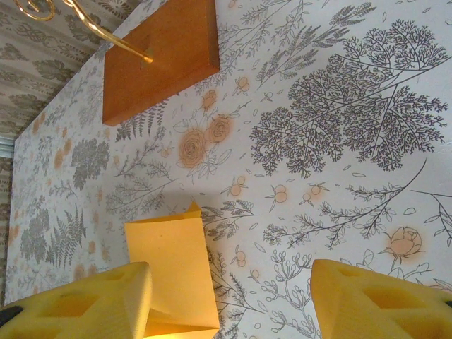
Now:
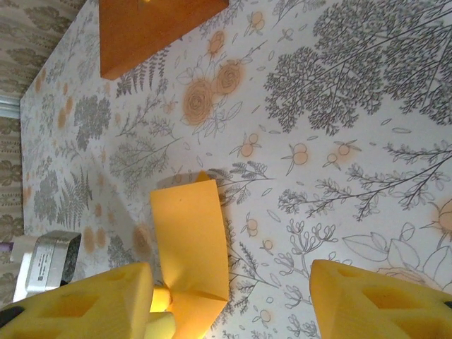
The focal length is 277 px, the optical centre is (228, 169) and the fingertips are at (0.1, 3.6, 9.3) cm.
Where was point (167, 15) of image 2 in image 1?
[166, 75]
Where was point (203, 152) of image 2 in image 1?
[196, 192]
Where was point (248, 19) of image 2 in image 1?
[236, 82]
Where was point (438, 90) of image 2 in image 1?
[382, 145]
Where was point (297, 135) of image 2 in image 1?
[278, 178]
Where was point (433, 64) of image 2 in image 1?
[377, 125]
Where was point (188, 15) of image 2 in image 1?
[184, 76]
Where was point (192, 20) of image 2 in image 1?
[188, 79]
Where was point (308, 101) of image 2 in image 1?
[286, 150]
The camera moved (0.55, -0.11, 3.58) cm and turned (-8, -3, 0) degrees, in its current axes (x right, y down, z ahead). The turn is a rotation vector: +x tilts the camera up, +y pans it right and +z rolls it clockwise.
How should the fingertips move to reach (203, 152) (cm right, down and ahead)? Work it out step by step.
Same point in image 1: (196, 192)
Lens distortion: small
Corrected for the turn = (196, 192) rotated by (8, 3, 0) degrees = (211, 153)
Disparity in x = 211 - 203 = 8 px, too small to triangulate
Depth ≈ 26.0 cm
Right of the camera = (x - centre x) * depth / focal length = (203 - 228) * 26.0 / 277 = -2.3 cm
Down from the camera = (y - centre y) * depth / focal length = (152 - 169) * 26.0 / 277 = -1.6 cm
Offset = (right, down, depth) - fingertips = (-2.3, -1.6, 26.0) - (0.1, 3.6, 9.3) = (-2.4, -5.2, 16.7) cm
If I closed now, would that point be between the fingertips? no
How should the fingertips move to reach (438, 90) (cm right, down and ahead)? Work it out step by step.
Same point in image 1: (382, 145)
Lens distortion: small
Corrected for the turn = (382, 145) rotated by (8, 3, 0) degrees = (405, 104)
Disparity in x = 405 - 438 = -33 px
Pixels from centre = 405 - 228 = 177 px
Depth = (focal length * move right - pixels from centre * move ahead) / disparity = (277 * 0.55 - 177 * 3.58) / (-33) = (152.35 - 633.66) / (-33) = -481.31 / (-33) = 14.6 cm
Right of the camera ≈ 11.3 cm
Down from the camera ≈ -4.2 cm
Offset = (right, down, depth) - fingertips = (11.3, -4.2, 14.6) - (0.1, 3.6, 9.3) = (11.2, -7.8, 5.3) cm
If I closed now, would that point be between the fingertips? no
